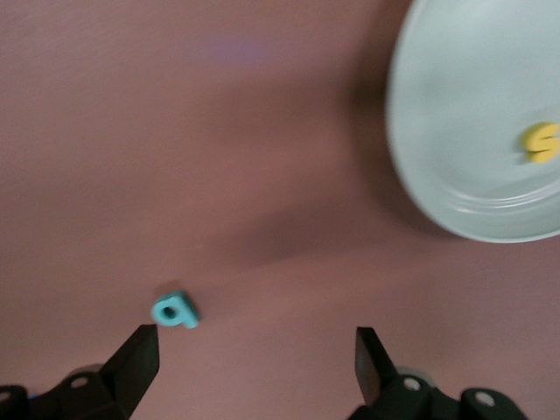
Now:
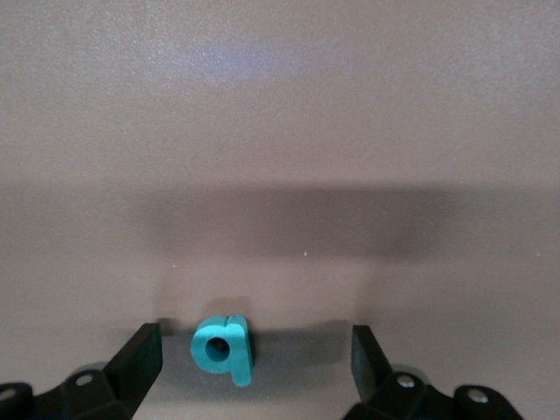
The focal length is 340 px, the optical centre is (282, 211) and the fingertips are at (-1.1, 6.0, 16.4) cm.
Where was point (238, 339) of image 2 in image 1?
[179, 305]
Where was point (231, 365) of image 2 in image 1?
[181, 319]
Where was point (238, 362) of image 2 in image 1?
[185, 317]
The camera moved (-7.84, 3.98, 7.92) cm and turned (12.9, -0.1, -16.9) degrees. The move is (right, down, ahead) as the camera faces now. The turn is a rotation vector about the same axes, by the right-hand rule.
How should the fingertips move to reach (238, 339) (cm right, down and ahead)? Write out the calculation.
Match in image 1: (179, 305)
Lens distortion: small
Corrected for the turn = (179, 305) rotated by (-12.9, 0.1, 16.9) degrees = (135, 355)
Disparity in x = 135 - 238 = -103 px
Pixels from centre = 135 - 282 = -147 px
Depth = (focal length · move right - pixels from centre · move ahead) / disparity = (340 · (-7.84) - (-147) · 7.92) / (-103) = (-2665.6 - (-1164.24)) / (-103) = -1501.36 / (-103) = 14.6 cm
Right of the camera = (x - centre x) · depth / focal length = (238 - 282) · 14.6 / 340 = -1.9 cm
Down from the camera = (y - centre y) · depth / focal length = (339 - 211) · 14.6 / 340 = 5.5 cm
From the fingertips = (right, down, depth) - fingertips = (-1.9, 5.5, 14.6) - (-1.1, 6.0, 16.4) = (-0.8, -0.5, -1.8) cm
Between the fingers? yes
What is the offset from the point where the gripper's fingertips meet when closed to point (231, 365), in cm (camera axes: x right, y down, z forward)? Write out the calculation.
Match in image 1: (181, 319)
Lens distortion: small
Corrected for the turn = (181, 319) rotated by (-12.9, 0.1, 16.9) degrees = (131, 371)
Disparity in x = 131 - 231 = -100 px
Pixels from centre = 131 - 282 = -151 px
Depth = (focal length · move right - pixels from centre · move ahead) / disparity = (340 · (-7.84) - (-151) · 7.92) / (-100) = (-2665.6 - (-1195.92)) / (-100) = -1469.68 / (-100) = 14.7 cm
Right of the camera = (x - centre x) · depth / focal length = (231 - 282) · 14.7 / 340 = -2.2 cm
Down from the camera = (y - centre y) · depth / focal length = (365 - 211) · 14.7 / 340 = 6.7 cm
From the fingertips = (right, down, depth) - fingertips = (-2.2, 6.7, 14.7) - (-1.1, 6.0, 16.4) = (-1.1, 0.7, -1.7) cm
Between the fingers? yes
